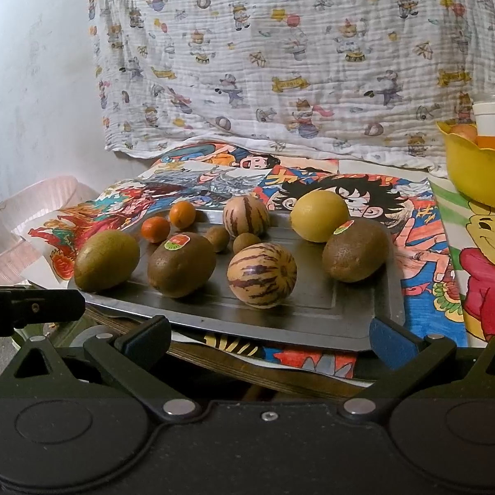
Which horizontal direction in the image must a gripper holding the lemon go to deliver it to the stickered kiwi, left or right?
Answer: left
Tap the lemon on its right side, camera view. Does the lemon end up closer or farther, relative to the stickered kiwi?
Answer: closer
Stitching this image onto the right end of a panorama, would the grey metal tray at pixel column 341, row 314 sit nearer the stitch line than the far edge?
Answer: no
